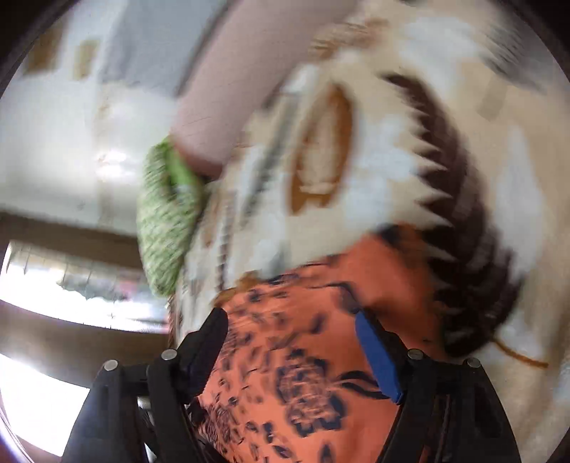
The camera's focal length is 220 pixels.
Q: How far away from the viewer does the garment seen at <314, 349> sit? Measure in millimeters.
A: Roughly 146mm from the viewpoint.
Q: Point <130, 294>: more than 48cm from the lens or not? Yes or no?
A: yes
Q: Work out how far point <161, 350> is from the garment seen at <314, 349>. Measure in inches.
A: approx 50.1in
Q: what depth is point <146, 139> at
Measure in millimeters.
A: Approximately 746mm.
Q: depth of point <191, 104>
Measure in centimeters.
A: 44.2cm or so.
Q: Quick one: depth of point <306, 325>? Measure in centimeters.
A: The depth is 16.1cm.
